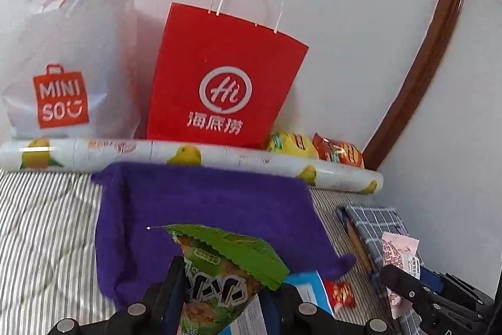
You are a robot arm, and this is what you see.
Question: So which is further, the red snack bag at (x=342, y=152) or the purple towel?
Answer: red snack bag

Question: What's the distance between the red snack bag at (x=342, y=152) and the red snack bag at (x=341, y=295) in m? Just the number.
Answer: 0.419

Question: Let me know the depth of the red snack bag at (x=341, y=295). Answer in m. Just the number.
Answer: 0.318

